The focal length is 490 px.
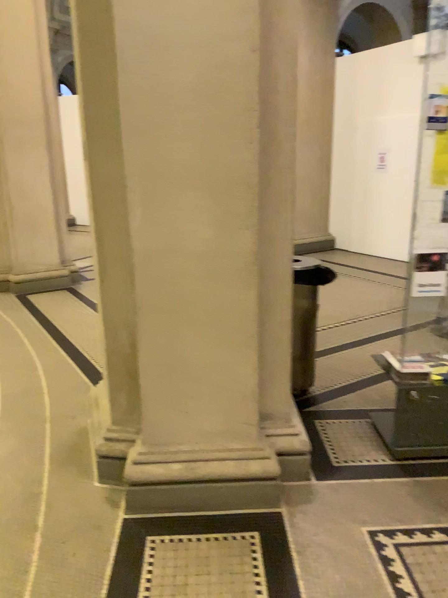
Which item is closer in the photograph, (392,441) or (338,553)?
(338,553)

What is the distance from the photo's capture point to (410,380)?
2.53m

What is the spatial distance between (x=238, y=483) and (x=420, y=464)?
97 cm

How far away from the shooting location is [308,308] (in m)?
3.14

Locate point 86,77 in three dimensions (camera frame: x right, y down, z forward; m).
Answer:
(-0.57, -0.90, 2.06)

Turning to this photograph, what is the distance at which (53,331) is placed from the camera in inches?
177

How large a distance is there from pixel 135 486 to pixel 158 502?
128 millimetres

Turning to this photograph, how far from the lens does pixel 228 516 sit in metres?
2.19

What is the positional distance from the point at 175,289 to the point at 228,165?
55cm

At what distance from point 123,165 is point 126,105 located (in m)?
0.23

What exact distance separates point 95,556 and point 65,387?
1634 mm

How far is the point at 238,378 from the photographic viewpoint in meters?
2.19

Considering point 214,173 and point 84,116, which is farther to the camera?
point 84,116

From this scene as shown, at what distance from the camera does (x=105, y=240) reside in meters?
2.24

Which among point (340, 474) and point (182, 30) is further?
point (340, 474)

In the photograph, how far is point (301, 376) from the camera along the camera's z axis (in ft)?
11.4

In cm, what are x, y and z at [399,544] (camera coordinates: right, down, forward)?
(72, 103, 203)

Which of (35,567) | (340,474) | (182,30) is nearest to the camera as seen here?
(182,30)

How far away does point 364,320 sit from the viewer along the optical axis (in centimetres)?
480

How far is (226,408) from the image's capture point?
87.6 inches

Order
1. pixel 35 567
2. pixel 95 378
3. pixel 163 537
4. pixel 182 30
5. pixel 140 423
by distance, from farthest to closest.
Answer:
pixel 95 378, pixel 140 423, pixel 163 537, pixel 35 567, pixel 182 30

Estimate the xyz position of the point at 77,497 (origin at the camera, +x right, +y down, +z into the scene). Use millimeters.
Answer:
(-690, 969, 2338)

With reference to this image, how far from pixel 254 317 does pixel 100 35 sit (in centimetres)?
130
